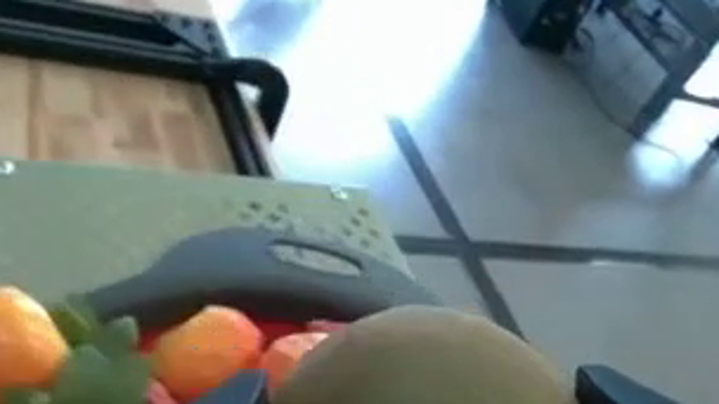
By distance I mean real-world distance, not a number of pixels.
(1) What's the distance between the point at column 422, row 320 and the point at column 412, row 152?
Solution: 2.42 m
(2) Which of these is closer to the viewer: the point at column 412, row 152 or the point at column 422, row 320?
Solution: The point at column 422, row 320
(3) Calculate the distance from the point at column 3, row 310 to the point at column 367, row 178.
Solution: 2.14 m
(4) If I drew a straight line from the point at column 457, row 41 to the point at column 296, row 109, how long would it be?
Solution: 1.13 m
(5) distance camera the point at column 651, row 367
Solution: 2.14 m
